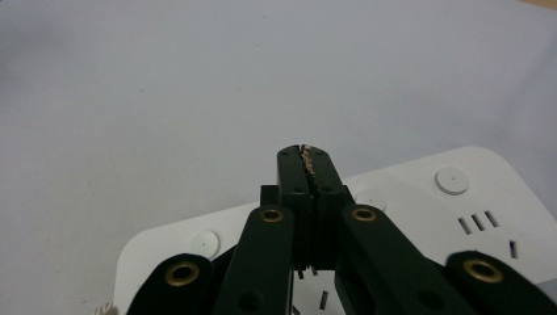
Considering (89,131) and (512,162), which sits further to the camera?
(89,131)

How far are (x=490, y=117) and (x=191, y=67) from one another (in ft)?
0.799

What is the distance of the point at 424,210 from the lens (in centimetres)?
13.5

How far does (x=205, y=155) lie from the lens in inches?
8.15

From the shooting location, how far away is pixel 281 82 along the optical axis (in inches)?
9.40

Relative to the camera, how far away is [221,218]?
5.78 inches

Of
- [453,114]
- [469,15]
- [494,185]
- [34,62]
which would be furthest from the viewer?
[34,62]

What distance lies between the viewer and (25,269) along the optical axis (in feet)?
0.582

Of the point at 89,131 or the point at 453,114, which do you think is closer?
the point at 453,114

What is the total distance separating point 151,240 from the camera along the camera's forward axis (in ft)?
0.475

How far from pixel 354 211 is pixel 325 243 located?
13mm

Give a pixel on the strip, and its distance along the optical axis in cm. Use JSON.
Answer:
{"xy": [459, 197], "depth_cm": 13.6}

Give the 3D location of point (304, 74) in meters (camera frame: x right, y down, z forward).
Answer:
(0.022, -0.070, 0.240)

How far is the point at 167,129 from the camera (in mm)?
226

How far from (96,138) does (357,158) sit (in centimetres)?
20.5

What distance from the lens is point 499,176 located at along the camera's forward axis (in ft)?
0.456

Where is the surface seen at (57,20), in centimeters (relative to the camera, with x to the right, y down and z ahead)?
(-27.6, -17.1, 35.5)

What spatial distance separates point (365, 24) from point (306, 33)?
0.056 metres
